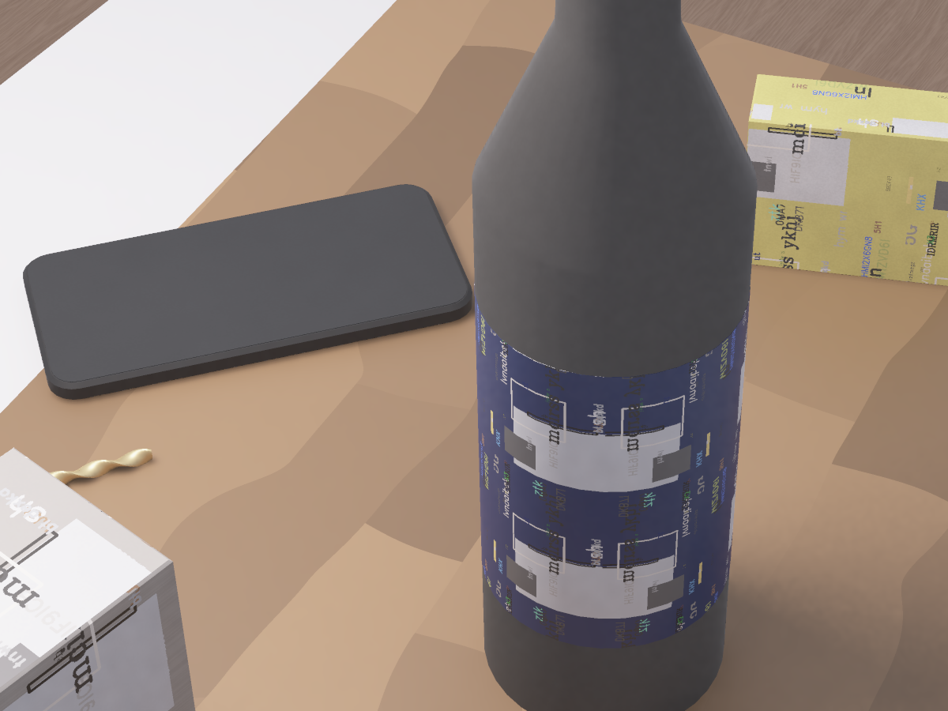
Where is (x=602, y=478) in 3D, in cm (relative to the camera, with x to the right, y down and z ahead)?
(3.5, 3.4, 69.4)

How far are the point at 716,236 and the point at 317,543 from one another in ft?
0.765

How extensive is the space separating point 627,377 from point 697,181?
5.9 cm

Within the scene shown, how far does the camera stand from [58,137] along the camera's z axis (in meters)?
0.993

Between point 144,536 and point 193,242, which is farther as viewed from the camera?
point 193,242

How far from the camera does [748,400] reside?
87.6 centimetres

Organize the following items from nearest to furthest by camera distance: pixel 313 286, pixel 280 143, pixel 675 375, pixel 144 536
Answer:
1. pixel 675 375
2. pixel 144 536
3. pixel 313 286
4. pixel 280 143

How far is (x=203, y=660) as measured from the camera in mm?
794

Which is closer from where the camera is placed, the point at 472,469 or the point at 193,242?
the point at 472,469

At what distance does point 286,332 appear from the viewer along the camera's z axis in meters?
0.894

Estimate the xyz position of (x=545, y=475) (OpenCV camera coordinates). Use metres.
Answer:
(0.020, 0.034, 0.700)

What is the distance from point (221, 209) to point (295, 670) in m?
0.231

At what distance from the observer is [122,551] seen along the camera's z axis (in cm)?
67.0

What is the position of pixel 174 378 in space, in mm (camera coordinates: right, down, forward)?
(-106, 8, 886)

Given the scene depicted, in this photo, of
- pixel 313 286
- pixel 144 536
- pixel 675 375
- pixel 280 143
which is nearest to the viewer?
pixel 675 375

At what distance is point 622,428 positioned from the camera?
68.1cm

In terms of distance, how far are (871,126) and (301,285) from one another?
211 millimetres

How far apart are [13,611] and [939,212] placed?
0.390m

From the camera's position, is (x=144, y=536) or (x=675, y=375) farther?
(x=144, y=536)

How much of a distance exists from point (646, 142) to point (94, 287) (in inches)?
13.22

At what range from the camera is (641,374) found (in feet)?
2.191

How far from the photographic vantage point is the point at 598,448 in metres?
0.686

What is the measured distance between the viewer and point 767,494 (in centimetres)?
84.2
